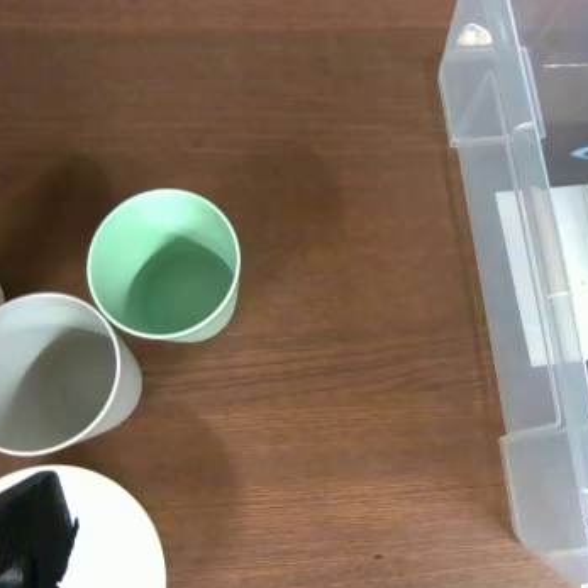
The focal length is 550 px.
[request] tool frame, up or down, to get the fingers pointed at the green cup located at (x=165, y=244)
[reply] down
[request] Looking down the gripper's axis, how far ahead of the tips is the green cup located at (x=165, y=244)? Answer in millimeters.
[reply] 247 millimeters
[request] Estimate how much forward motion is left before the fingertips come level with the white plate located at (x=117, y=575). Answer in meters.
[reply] 0.137 meters
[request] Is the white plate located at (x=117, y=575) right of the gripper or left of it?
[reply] left
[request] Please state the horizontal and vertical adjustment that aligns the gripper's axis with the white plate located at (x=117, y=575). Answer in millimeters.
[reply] left: 124 millimeters / down: 198 millimeters
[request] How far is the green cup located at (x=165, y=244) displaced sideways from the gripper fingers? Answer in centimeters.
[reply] left: 10.7 centimeters
